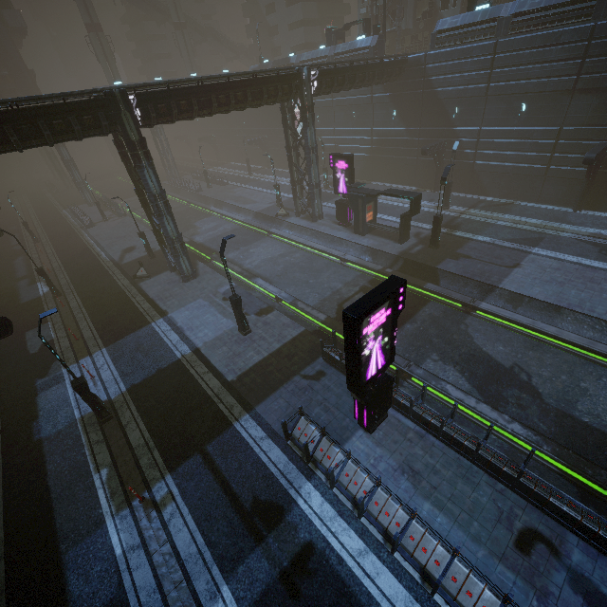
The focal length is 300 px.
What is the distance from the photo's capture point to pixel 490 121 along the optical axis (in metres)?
26.6

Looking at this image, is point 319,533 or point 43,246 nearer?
point 319,533

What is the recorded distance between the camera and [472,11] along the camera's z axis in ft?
81.3

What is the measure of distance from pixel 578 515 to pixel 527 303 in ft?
38.2

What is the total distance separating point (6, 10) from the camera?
50375 mm

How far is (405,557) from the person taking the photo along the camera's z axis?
845 centimetres

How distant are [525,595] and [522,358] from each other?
32.8 ft

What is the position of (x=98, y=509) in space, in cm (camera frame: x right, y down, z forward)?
(-719, 722, 1062)

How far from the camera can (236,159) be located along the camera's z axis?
59.6 meters

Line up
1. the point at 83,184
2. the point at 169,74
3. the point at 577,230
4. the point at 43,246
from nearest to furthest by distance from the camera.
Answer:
the point at 577,230, the point at 43,246, the point at 83,184, the point at 169,74

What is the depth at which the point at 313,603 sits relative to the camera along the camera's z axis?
8047mm

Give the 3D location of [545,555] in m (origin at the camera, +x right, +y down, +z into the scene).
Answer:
(6.59, 6.85, 8.26)

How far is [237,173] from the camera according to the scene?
2053 inches

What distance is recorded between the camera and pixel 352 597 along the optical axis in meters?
8.06

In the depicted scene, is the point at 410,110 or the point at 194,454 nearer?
the point at 194,454

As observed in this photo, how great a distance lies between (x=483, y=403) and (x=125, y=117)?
24.1m

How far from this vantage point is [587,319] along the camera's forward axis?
50.3 feet

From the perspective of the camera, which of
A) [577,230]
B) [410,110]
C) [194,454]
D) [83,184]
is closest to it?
[194,454]

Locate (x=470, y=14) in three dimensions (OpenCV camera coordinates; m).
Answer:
(13.71, -23.66, 24.86)

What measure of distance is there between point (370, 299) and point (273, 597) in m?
8.54

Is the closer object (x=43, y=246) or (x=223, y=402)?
(x=223, y=402)

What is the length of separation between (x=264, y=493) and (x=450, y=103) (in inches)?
1349

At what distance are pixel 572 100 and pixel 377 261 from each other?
18.4m
